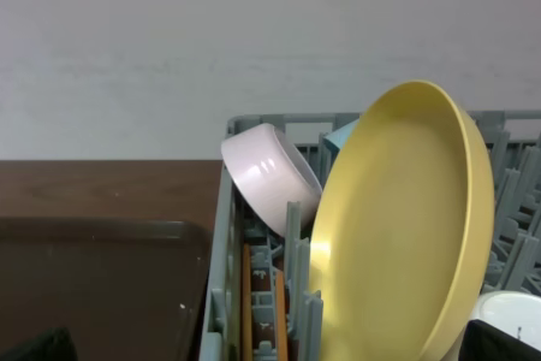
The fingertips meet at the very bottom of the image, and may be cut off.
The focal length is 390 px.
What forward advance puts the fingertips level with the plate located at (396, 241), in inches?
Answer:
Roughly 6.0 inches ahead of the tips.
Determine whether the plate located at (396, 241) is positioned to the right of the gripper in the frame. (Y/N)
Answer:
Y
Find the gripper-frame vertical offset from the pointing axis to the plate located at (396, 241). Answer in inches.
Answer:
Shift 2.0 inches down.
